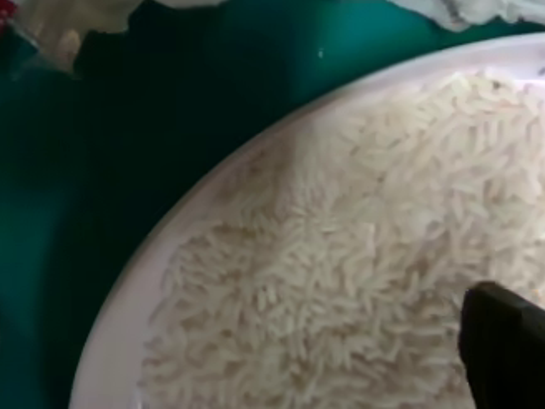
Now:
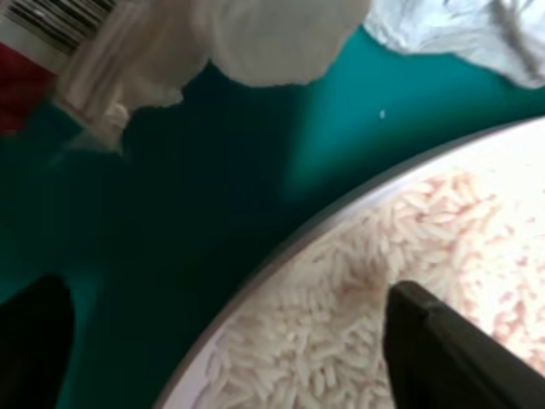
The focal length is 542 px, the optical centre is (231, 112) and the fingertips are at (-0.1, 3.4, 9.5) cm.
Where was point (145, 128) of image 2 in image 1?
[99, 56]
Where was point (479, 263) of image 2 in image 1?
[408, 194]
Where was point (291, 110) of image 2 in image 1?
[235, 44]
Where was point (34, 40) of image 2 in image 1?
out of view
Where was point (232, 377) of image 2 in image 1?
[184, 294]
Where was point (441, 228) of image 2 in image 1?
[372, 160]
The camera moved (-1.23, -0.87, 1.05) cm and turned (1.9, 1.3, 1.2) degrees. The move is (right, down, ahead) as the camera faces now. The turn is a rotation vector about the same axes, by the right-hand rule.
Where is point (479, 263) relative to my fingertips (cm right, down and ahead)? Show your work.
In image 1: (408, 194)
Lens distortion: small
Corrected for the turn = (408, 194) rotated by (-1.9, -1.3, -1.2) degrees = (397, 208)
Parallax in x = 397 − 479 = -82 px
Pixels from centre = 397 − 231 = 166 px
Depth = (focal length × move right − pixels from centre × move ahead) ÷ parallax = (542 × (-1.23) − 166 × 1.05) ÷ (-82) = (-666.66 − 174.3) ÷ (-82) = -840.96 ÷ (-82) = 10.3 cm
Right of the camera = (x − centre x) × depth ÷ focal length = (479 − 231) × 10.3 ÷ 542 = 4.7 cm
Down from the camera = (y − centre y) × depth ÷ focal length = (263 − 112) × 10.3 ÷ 542 = 2.9 cm
From the fingertips = (right, down, depth) − fingertips = (4.7, 2.9, 10.3) − (-0.1, 3.4, 9.5) = (4.8, -0.5, 0.8) cm
Between the fingers? maybe
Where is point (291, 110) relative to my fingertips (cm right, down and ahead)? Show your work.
In image 1: (235, 44)
Lens distortion: small
Corrected for the turn = (235, 44) rotated by (-1.9, -1.3, -1.2) degrees = (221, 62)
Parallax in x = 221 − 291 = -70 px
Pixels from centre = 221 − 231 = -10 px
Depth = (focal length × move right − pixels from centre × move ahead) ÷ parallax = (542 × (-1.23) − (-10) × 1.05) ÷ (-70) = (-666.66 − (-10.5)) ÷ (-70) = -656.16 ÷ (-70) = 9.4 cm
Right of the camera = (x − centre x) × depth ÷ focal length = (291 − 231) × 9.4 ÷ 542 = 1.0 cm
Down from the camera = (y − centre y) × depth ÷ focal length = (110 − 112) × 9.4 ÷ 542 = 0.0 cm
From the fingertips = (right, down, depth) − fingertips = (1.0, 0.0, 9.4) − (-0.1, 3.4, 9.5) = (1.1, -3.4, -0.1) cm
Between the fingers? no
